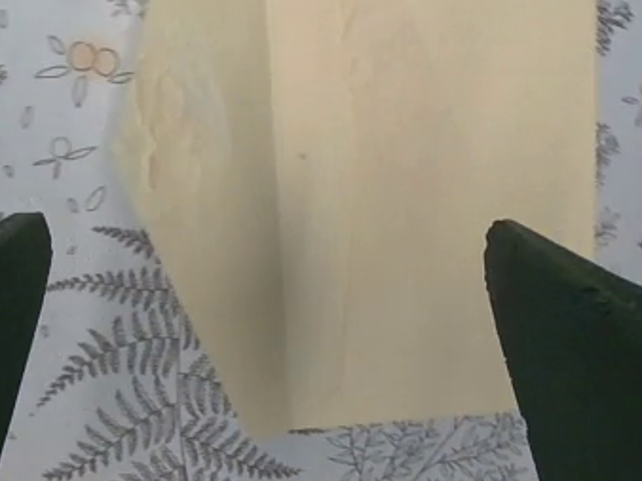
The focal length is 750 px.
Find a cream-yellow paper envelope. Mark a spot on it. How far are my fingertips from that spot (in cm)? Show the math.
Where the fingertips would meet: at (265, 234), depth ≈ 14.9 cm
Cream-yellow paper envelope: at (422, 59), depth ≈ 25.0 cm
Ahead = object depth - fingertip depth = 25.0 - 14.9 = 10.1 cm
Right of the fingertips ≈ 5.2 cm
Down from the fingertips ≈ -4.6 cm
Straight-line distance = sqrt(ahead^2 + right^2 + down^2) = sqrt(10.1^2 + 5.2^2 + (-4.6)^2) = 12.3 cm
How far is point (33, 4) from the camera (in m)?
0.242
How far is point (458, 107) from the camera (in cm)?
25.3
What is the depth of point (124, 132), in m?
0.250
